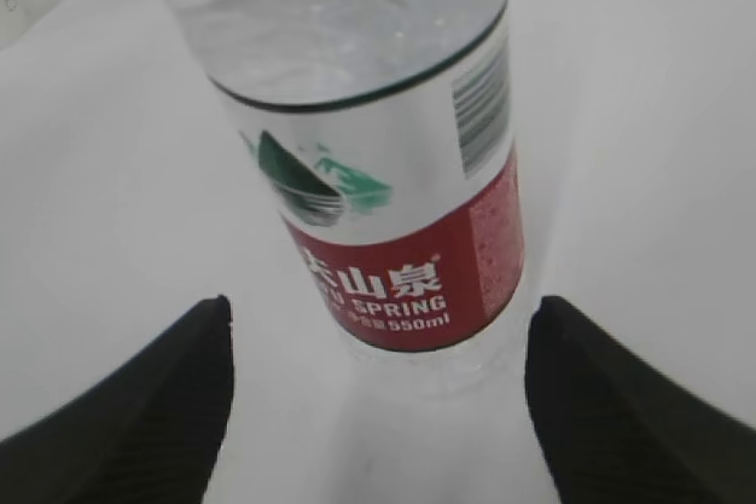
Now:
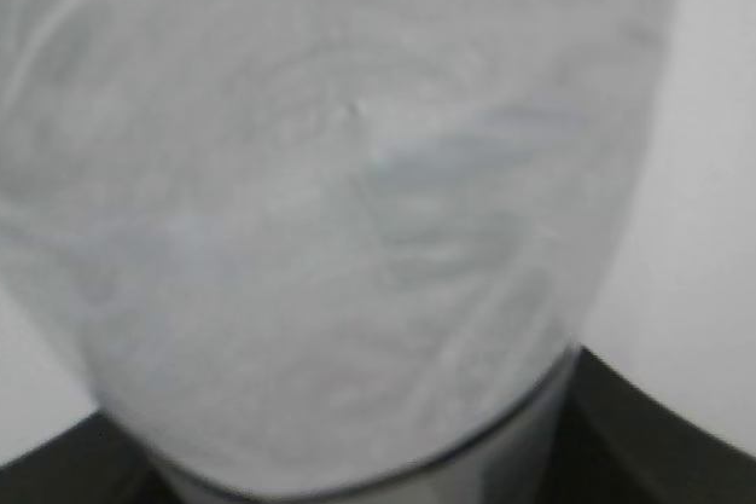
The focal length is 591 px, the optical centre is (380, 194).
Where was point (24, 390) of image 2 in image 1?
[134, 256]
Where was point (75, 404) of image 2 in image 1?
[181, 260]
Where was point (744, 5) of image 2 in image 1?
out of view
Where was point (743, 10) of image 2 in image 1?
out of view
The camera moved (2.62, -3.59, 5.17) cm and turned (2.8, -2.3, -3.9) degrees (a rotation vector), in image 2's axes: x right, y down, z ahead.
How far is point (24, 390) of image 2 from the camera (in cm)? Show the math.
Same point in image 1: (134, 256)
Lens distortion: small
With the camera's turn undone = (134, 256) rotated by (-2.8, 2.3, 3.9) degrees = (156, 268)
Parallax in x = 156 - 24 = 132 px
Pixels from centre = 156 - 380 = -224 px
Depth = (focal length * move right - pixels from centre * move ahead) / parallax = (591 * 2.62 - (-224) * 5.17) / 132 = (1548.42 - (-1158.08)) / 132 = 2706.5 / 132 = 20.5 cm
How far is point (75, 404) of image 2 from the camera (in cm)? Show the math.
Same point in image 1: (181, 260)
Lens distortion: small
With the camera's turn undone = (181, 260) rotated by (-2.8, 2.3, 3.9) degrees = (201, 276)
Parallax in y = 276 - 404 = -128 px
Pixels from centre = 276 - 194 = 82 px
Depth = (focal length * move down - pixels from centre * move ahead) / parallax = (591 * (-3.59) - 82 * 5.17) / (-128) = (-2121.69 - 423.94) / (-128) = -2545.63 / (-128) = 19.9 cm
